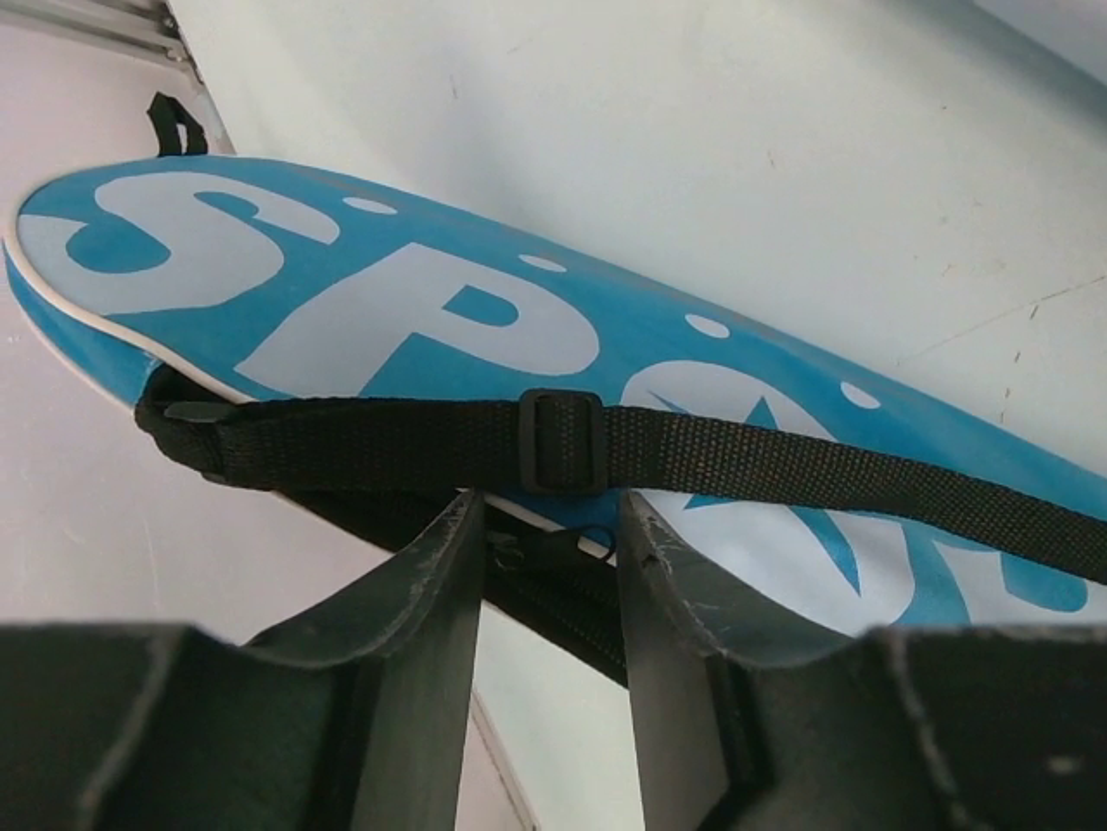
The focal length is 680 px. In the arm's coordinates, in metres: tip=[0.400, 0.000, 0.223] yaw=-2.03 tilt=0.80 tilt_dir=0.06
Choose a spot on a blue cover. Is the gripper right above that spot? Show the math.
Blue cover: at (274, 277)
Going straight down, the gripper lands at: (551, 501)
Gap right in the picture: about -0.091 m
Gap up in the picture: about 0.049 m
Picture right, in the arm's axes = (cos(yaw), sin(yaw)) = (cos(-2.03), sin(-2.03)) = (-0.443, -0.896)
Picture up, in the arm's axes = (-sin(yaw), cos(yaw)) = (0.896, -0.443)
Move = gap right * picture right + gap up * picture up = -0.091 * (-0.443, -0.896) + 0.049 * (0.896, -0.443) = (0.084, 0.060) m
New position = tip + move = (0.400, 0.000) + (0.084, 0.060) = (0.484, 0.060) m
Distance to move = sqrt(0.084^2 + 0.060^2) = 0.103 m
Lined up (within 0.02 m)? 0.103 >= 0.02, so no
